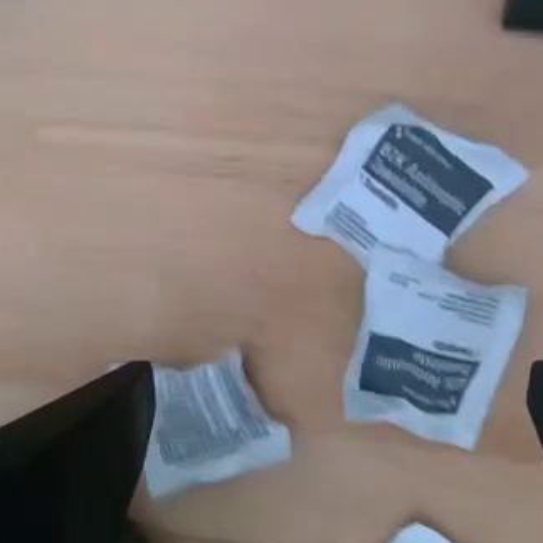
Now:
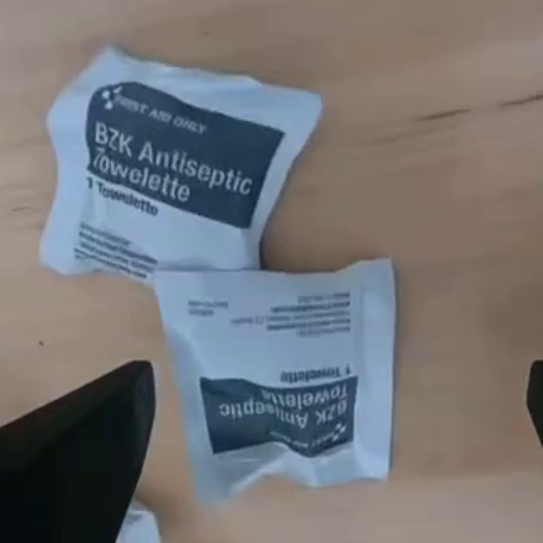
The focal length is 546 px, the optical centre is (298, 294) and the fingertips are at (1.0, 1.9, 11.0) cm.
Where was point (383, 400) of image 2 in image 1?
[488, 388]
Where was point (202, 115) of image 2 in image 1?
[452, 158]
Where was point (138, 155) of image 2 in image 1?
[405, 169]
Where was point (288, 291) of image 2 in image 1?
[460, 286]
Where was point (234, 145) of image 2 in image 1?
[462, 183]
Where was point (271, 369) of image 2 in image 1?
[429, 336]
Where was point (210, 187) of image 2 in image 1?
[439, 203]
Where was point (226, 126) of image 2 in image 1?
[462, 170]
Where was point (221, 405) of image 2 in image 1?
[377, 356]
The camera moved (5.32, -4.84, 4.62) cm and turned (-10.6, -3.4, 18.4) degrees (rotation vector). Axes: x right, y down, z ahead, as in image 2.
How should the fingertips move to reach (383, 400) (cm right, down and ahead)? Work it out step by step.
Match in image 1: (488, 388)
Lens distortion: small
With the camera's turn undone = (488, 388) rotated by (10.6, 3.4, -18.4) degrees = (528, 218)
Parallax in y = 218 - 400 = -182 px
Pixels from centre = 218 - 294 = -76 px
Depth = (focal length * move down - pixels from centre * move ahead) / parallax = (546 * (-4.84) - (-76) * 4.62) / (-182) = (-2642.64 - (-351.12)) / (-182) = -2291.52 / (-182) = 12.6 cm
Right of the camera = (x - centre x) * depth / focal length = (383 - 298) * 12.6 / 546 = 2.0 cm
Down from the camera = (y - centre y) * depth / focal length = (400 - 294) * 12.6 / 546 = 2.4 cm
From the fingertips = (right, down, depth) - fingertips = (2.0, 2.4, 12.6) - (1.0, 1.9, 11.0) = (1.0, 0.5, 1.6) cm
Between the fingers? maybe
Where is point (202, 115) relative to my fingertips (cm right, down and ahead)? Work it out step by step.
Match in image 1: (452, 158)
Lens distortion: small
With the camera's turn undone = (452, 158) rotated by (10.6, 3.4, -18.4) degrees = (427, -10)
Parallax in x = 427 - 202 = 225 px
Pixels from centre = 427 - 298 = 129 px
Depth = (focal length * move right - pixels from centre * move ahead) / parallax = (546 * 5.32 - 129 * 4.62) / 225 = (2904.72 - 595.98) / 225 = 2308.74 / 225 = 10.3 cm
Right of the camera = (x - centre x) * depth / focal length = (202 - 298) * 10.3 / 546 = -1.8 cm
Down from the camera = (y - centre y) * depth / focal length = (115 - 294) * 10.3 / 546 = -3.4 cm
From the fingertips = (right, down, depth) - fingertips = (-1.8, -3.4, 10.3) - (1.0, 1.9, 11.0) = (-2.8, -5.3, -0.7) cm
Between the fingers? no
